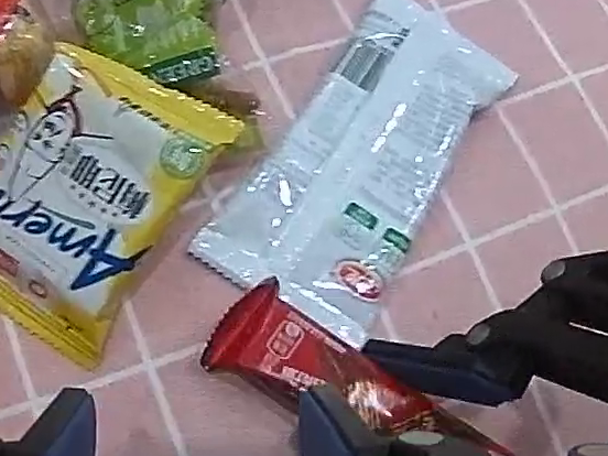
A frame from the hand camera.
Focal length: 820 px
If a scanner swept across the photo starting from its right edge, which would it reach first, the bar or the yellow packet at (x=91, y=199)?
=> the bar
If I'm facing the camera, should I look to my left or right of the green packet at (x=161, y=21) to find the bar?
=> left
Starting at the long white packet at (x=357, y=169) and applying the offset to the yellow packet at (x=91, y=199) twice, on which side of the yellow packet at (x=91, y=199) do you land, left or right?
=> left
If the green packet at (x=161, y=21) were nudged toward the picture's centre line, which way would it travel, right or left?
=> right
